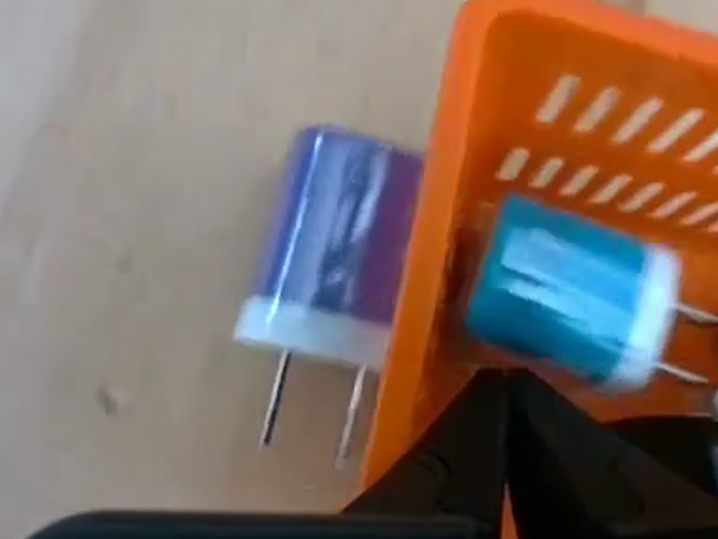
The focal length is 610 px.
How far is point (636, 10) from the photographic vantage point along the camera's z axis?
158 mm

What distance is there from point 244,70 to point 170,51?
13mm

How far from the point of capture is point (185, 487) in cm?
11.3

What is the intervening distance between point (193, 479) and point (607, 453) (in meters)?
0.076

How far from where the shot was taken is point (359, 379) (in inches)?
4.89

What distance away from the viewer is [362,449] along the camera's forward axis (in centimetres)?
12.4

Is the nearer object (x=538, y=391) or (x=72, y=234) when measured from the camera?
(x=538, y=391)

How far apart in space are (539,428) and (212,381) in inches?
2.49

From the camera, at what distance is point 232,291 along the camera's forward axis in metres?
0.118

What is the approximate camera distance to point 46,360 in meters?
0.107

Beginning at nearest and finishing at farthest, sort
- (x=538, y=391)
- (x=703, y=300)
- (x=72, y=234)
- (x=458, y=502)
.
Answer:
1. (x=458, y=502)
2. (x=538, y=391)
3. (x=72, y=234)
4. (x=703, y=300)

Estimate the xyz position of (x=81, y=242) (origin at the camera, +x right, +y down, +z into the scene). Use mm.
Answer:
(-46, -4, 110)

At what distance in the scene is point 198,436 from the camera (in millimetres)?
114

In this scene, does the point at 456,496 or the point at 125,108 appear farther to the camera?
the point at 125,108

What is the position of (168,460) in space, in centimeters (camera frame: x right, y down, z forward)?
(-3.3, 3.4, 11.2)

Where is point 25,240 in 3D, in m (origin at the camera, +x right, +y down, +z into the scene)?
(-0.054, -0.005, 0.107)

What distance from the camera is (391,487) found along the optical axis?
0.063m

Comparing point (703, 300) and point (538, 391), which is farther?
point (703, 300)

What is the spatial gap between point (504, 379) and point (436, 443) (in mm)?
27

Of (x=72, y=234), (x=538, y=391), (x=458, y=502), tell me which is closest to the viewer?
(x=458, y=502)

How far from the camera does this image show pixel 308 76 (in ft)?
0.413

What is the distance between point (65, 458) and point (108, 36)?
7.3cm
